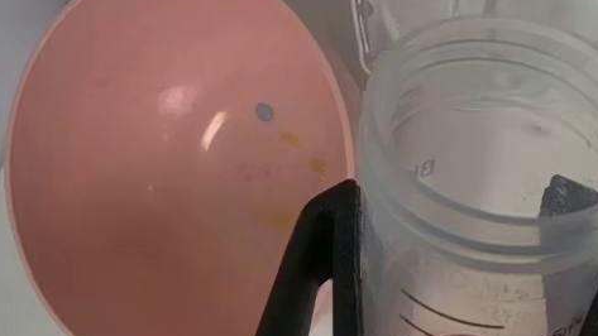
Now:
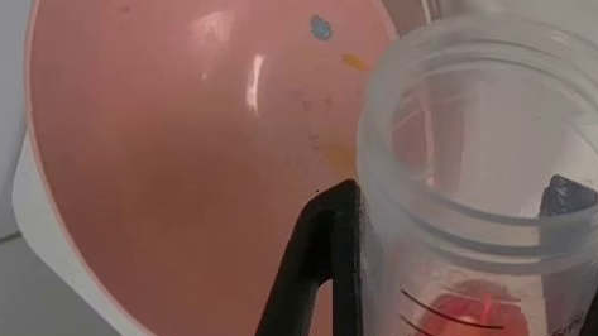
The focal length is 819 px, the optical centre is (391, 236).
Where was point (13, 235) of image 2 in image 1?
out of view
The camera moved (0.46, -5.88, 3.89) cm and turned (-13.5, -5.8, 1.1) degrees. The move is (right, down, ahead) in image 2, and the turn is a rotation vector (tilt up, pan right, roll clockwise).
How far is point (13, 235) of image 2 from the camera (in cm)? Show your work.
Match in image 1: out of view, so can't triangulate
Estimated depth ≈ 43.9 cm
